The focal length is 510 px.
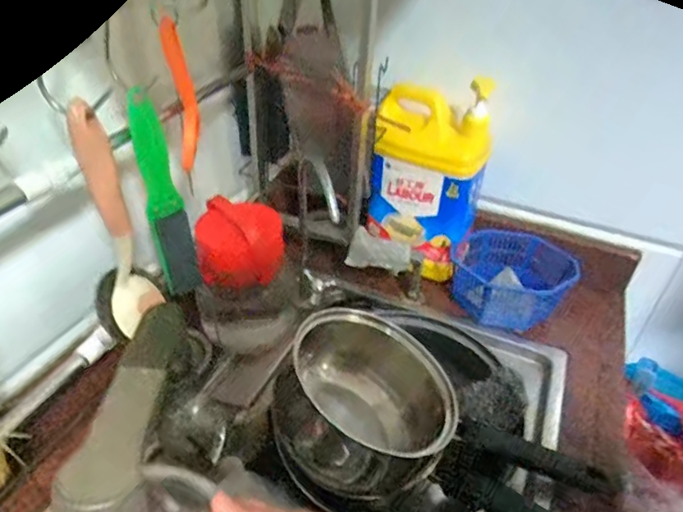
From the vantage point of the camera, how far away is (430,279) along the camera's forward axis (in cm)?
75.4

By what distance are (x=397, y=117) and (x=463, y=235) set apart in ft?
0.616

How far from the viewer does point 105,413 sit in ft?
0.966

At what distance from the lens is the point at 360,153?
0.650 m

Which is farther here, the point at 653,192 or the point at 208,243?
the point at 653,192

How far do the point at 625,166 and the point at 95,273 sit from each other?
0.633 metres

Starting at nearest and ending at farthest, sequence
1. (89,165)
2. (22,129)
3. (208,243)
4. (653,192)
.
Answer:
(89,165), (22,129), (208,243), (653,192)

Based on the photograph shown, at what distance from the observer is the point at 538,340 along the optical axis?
26.20 inches

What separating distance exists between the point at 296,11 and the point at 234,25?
0.244ft

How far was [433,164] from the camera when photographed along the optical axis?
2.114 feet

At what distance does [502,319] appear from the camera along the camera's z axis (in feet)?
2.222

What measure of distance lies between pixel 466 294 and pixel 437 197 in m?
0.136

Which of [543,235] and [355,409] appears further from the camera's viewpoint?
[543,235]

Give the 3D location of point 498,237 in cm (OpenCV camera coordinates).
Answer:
(22.6, -2.7, 73.2)

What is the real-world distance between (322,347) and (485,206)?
0.370 metres

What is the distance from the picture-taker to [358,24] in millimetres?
538

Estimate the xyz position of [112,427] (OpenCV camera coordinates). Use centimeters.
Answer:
(-13.0, 9.8, 28.9)

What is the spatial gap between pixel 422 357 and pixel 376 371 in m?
0.057

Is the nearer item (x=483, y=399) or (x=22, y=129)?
(x=22, y=129)

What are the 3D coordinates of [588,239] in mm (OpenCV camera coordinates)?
(361, -25, 744)

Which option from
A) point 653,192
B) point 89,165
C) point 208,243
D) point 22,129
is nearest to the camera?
point 89,165

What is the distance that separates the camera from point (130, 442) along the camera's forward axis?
286 mm

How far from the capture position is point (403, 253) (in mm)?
662
